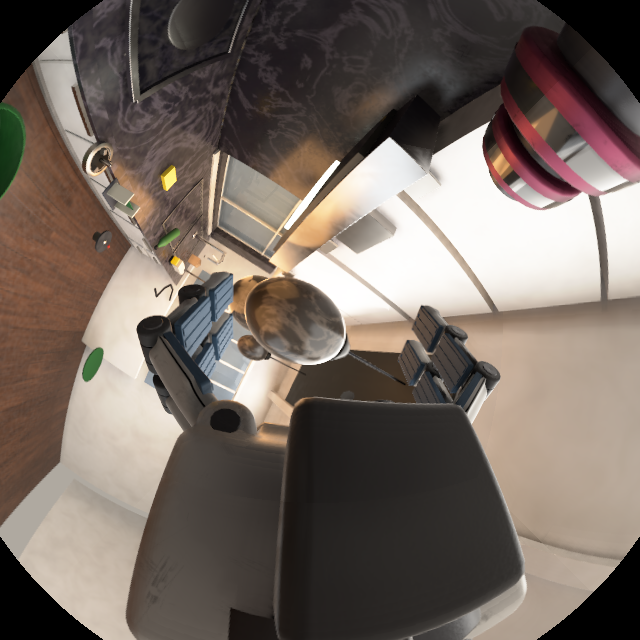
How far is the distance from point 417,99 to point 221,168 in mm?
1560

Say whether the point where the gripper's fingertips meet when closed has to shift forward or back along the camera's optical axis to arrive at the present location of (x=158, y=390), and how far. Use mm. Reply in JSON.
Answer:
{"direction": "back", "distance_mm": 67}

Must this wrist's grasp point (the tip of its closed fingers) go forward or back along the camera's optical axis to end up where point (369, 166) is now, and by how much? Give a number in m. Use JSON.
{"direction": "forward", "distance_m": 0.305}

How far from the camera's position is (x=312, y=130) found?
0.94 metres

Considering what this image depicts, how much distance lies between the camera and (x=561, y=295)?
614 millimetres

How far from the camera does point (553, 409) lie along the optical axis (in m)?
0.57

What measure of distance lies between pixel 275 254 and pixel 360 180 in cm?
67.0

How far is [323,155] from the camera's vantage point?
3.552 ft

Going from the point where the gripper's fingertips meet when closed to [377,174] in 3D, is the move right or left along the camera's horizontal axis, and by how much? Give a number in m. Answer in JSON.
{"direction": "right", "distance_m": 0.134}

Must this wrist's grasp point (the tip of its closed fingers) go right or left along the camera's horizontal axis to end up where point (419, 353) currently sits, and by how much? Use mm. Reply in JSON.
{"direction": "right", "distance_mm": 63}

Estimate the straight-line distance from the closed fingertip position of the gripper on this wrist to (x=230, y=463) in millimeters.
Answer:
117

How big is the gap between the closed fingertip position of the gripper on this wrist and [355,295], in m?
1.51

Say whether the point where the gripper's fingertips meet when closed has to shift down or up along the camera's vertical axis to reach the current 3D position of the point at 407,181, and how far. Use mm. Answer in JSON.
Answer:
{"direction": "up", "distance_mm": 321}

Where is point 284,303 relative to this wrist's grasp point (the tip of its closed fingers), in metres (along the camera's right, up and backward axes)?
(-0.142, 0.066, -0.756)

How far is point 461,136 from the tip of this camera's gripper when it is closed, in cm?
67.6

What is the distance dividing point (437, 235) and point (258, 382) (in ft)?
9.63

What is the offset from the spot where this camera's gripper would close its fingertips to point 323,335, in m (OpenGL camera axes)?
(0.012, -0.063, -0.809)

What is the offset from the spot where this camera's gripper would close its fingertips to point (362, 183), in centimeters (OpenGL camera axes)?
(10.5, 34.6, -36.3)

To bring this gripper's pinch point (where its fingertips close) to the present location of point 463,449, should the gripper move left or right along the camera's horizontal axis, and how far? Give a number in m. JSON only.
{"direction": "right", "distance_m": 0.019}

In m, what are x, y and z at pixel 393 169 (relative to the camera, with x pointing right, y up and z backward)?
(0.167, 0.341, -0.434)
